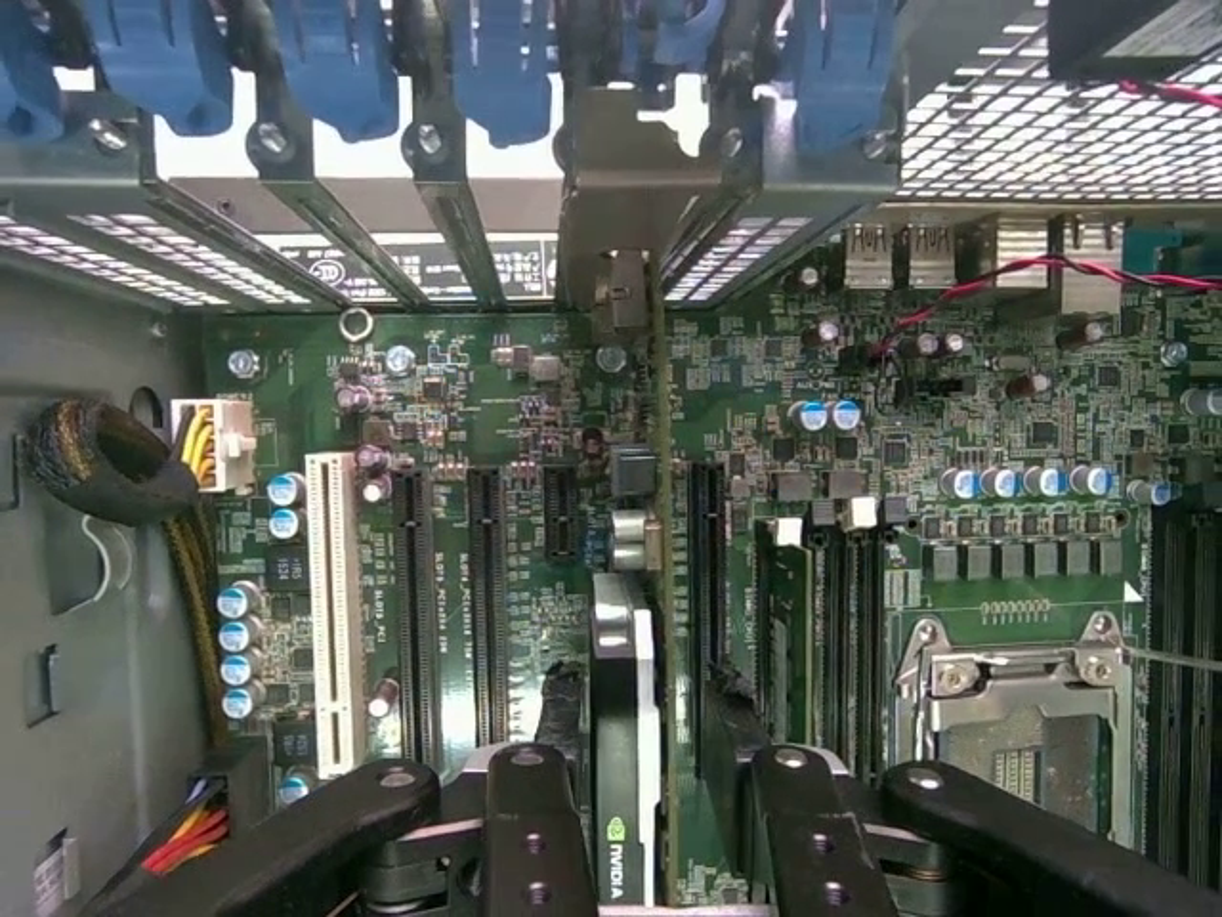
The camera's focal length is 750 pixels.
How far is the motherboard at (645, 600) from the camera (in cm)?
21.9
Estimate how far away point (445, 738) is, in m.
0.213
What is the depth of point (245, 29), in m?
0.092
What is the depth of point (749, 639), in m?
0.217
